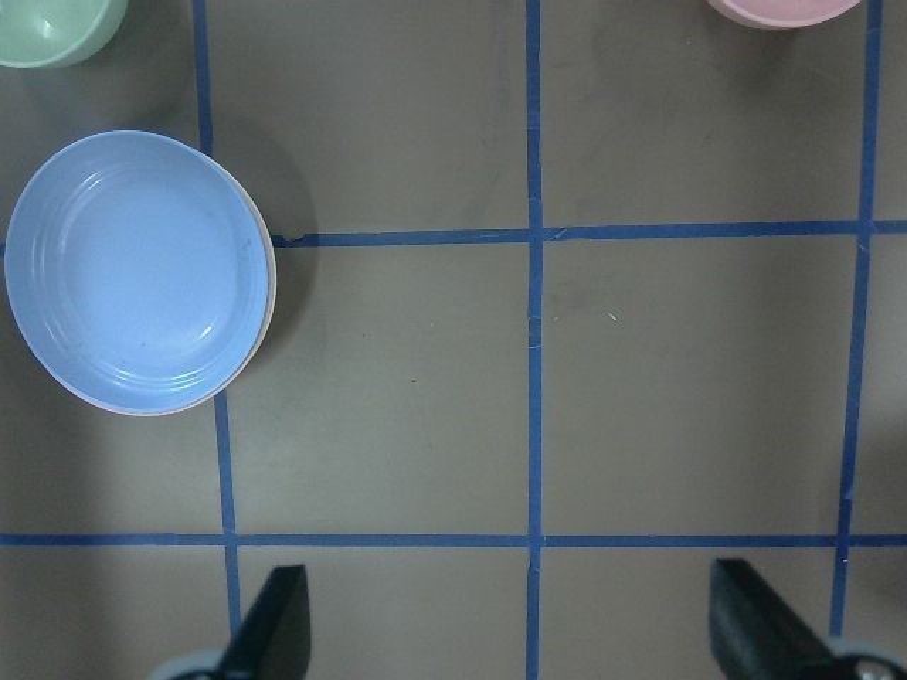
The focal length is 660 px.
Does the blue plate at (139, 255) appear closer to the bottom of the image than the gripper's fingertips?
No.
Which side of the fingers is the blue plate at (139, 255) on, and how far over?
I'd say 0.253 m left.
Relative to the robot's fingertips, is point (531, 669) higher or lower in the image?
Point (531, 669) is lower in the image.
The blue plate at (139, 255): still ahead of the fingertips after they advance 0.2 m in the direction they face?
Yes.
